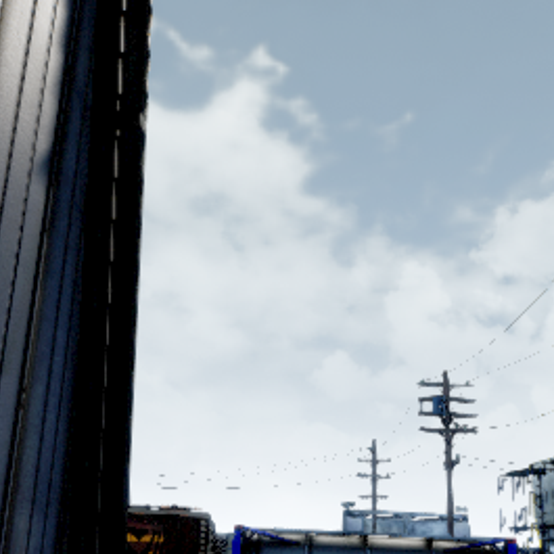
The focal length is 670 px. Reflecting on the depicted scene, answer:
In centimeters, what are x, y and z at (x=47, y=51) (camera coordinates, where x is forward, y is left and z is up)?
(511, 172, 164)

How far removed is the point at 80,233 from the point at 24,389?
1.82m

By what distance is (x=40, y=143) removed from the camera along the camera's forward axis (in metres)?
4.97

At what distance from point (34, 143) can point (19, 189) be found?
0.46 meters

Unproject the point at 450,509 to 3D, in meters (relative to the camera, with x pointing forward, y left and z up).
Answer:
(26.05, -6.84, -9.33)

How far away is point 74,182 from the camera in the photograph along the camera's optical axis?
5.80 m

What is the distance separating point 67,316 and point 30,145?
5.03 feet

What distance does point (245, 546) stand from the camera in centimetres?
1601

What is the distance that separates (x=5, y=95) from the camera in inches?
170

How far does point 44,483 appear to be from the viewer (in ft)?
16.5

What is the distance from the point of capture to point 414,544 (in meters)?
16.3

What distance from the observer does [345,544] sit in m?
16.2

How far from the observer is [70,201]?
5.68 meters

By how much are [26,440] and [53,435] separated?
61 centimetres

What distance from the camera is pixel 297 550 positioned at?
1594 cm

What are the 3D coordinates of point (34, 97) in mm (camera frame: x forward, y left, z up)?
(4842, 1733, 1244)
